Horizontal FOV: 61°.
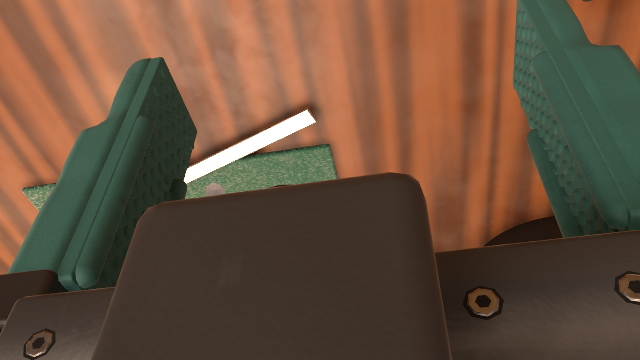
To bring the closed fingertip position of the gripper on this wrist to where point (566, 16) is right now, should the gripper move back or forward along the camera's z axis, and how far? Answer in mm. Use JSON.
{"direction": "back", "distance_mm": 30}

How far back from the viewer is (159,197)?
0.455ft

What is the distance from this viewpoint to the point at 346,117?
0.459 meters

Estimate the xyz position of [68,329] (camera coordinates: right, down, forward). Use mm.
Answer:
(-36, 21, 78)

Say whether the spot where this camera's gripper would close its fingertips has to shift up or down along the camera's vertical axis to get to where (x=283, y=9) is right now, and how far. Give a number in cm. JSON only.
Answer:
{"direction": "up", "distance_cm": 9.1}

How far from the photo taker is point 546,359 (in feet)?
0.201

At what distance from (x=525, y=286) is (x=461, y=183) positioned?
1.496 ft

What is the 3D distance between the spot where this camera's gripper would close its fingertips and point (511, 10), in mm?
282

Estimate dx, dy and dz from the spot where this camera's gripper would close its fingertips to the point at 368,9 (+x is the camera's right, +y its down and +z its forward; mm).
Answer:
(29, -90, 235)

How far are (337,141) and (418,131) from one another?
70mm

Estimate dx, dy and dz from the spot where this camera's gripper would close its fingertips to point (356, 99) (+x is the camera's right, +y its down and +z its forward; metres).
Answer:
(0.024, -0.034, 0.291)

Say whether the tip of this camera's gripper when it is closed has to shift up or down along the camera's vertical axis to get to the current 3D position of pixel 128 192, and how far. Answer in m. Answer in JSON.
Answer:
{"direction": "down", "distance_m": 0.034}

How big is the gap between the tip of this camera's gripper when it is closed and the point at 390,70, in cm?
28.0

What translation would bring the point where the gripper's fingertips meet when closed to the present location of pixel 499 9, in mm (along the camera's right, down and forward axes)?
(122, -90, 234)

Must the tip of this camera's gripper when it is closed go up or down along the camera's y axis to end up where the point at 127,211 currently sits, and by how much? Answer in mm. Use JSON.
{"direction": "down", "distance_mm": 38}

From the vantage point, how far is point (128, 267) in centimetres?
5.4

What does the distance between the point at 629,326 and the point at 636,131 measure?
0.151 feet

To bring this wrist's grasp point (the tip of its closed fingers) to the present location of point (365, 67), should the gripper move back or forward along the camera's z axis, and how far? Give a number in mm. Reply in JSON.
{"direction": "forward", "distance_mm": 269}

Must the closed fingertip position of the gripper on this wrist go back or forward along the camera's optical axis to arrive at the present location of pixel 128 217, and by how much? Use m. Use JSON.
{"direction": "back", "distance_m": 0.033}

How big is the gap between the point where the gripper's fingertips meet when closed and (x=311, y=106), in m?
0.298
